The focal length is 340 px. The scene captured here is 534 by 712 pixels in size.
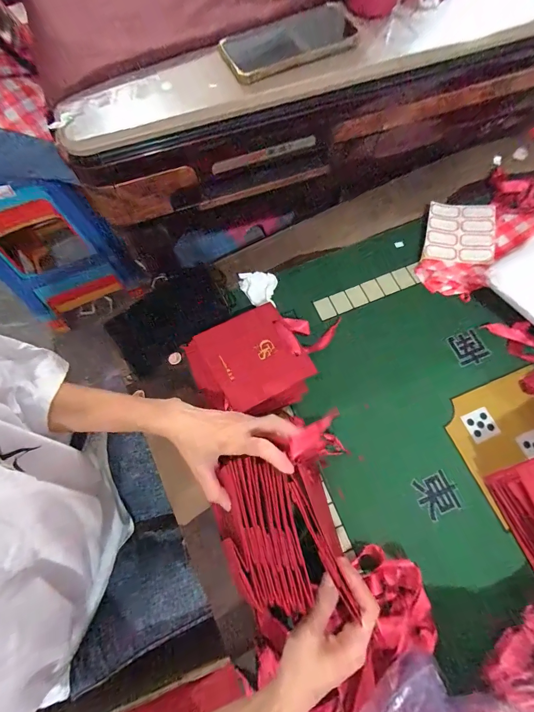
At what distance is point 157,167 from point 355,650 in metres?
0.571

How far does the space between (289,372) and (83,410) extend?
27.6cm

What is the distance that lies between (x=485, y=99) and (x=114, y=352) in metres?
1.155

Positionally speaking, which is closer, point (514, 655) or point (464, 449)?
point (514, 655)

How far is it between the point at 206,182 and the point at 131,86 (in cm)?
12.8

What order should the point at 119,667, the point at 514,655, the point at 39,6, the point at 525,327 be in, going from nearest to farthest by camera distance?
the point at 514,655
the point at 119,667
the point at 525,327
the point at 39,6

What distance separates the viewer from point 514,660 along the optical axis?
1.201 feet

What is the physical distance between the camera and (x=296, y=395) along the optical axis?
0.503 m

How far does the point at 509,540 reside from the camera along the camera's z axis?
46.2cm

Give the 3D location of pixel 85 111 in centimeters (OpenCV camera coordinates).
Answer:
(-20.7, -27.9, 38.3)

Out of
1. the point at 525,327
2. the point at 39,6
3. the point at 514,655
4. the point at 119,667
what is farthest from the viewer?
the point at 39,6

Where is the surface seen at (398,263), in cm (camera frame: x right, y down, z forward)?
(23.6, -16.6, 60.4)

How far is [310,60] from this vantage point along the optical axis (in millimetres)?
403

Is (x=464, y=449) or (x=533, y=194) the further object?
(x=533, y=194)

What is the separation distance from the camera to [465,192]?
675 millimetres

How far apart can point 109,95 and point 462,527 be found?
0.739 m

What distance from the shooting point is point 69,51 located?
0.881 metres

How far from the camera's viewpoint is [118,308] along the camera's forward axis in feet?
3.594

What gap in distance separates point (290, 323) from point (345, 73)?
0.326 meters

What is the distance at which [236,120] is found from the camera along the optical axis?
407 mm

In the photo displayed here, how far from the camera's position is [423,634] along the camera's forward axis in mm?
385

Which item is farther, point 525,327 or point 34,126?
point 34,126

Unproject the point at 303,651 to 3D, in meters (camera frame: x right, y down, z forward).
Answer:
(0.035, 0.282, 0.321)
